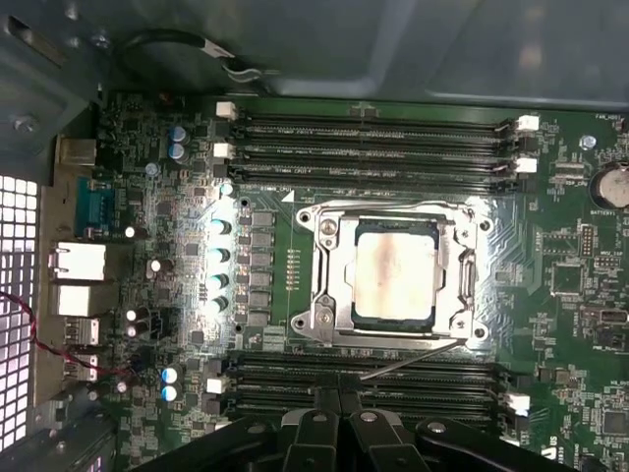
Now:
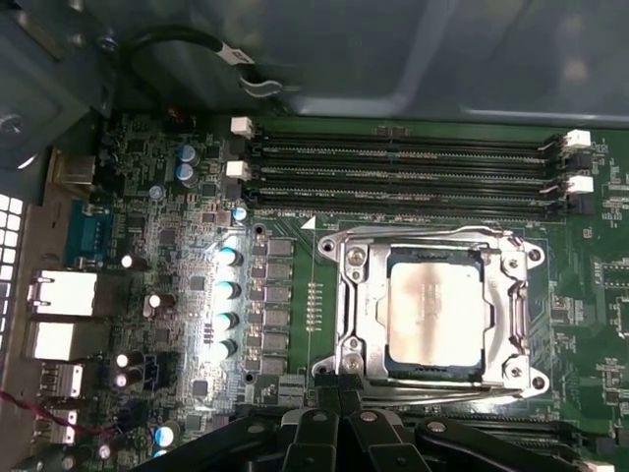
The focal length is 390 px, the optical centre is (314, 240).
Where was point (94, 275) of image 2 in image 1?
[103, 246]
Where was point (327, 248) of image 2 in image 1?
[304, 219]
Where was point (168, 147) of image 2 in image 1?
[160, 127]
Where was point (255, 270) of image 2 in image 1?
[241, 238]
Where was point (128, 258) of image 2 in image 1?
[130, 229]
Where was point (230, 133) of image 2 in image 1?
[216, 116]
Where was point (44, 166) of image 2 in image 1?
[52, 151]
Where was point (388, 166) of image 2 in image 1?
[359, 145]
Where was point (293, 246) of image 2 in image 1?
[274, 217]
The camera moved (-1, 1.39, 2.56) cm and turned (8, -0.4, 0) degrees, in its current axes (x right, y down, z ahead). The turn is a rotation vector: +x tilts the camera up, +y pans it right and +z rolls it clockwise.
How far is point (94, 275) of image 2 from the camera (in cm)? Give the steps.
Match in image 1: (103, 246)
Lens distortion: small
Without the rotation = (103, 246) rotated by (-8, 0.4, 0) degrees = (104, 301)
Shift in y = 301 − 275 = 26 px
Pixels from centre = 301 − 240 = 61 px
Depth = (focal length × move down − pixels from centre × move ahead) / shift = (390 × 1.39 − 61 × 2.56) / 26 = (542.1 − 156.16) / 26 = 385.94 / 26 = 14.8 cm
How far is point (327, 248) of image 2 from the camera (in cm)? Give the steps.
Match in image 1: (304, 219)
Lens distortion: small
Without the rotation = (304, 219) rotated by (-8, 0.4, 0) degrees = (307, 274)
Shift in y = 274 − 248 = 26 px
Pixels from centre = 274 − 240 = 34 px
Depth = (focal length × move down − pixels from centre × move ahead) / shift = (390 × 1.39 − 34 × 2.56) / 26 = (542.1 − 87.04) / 26 = 455.06 / 26 = 17.5 cm
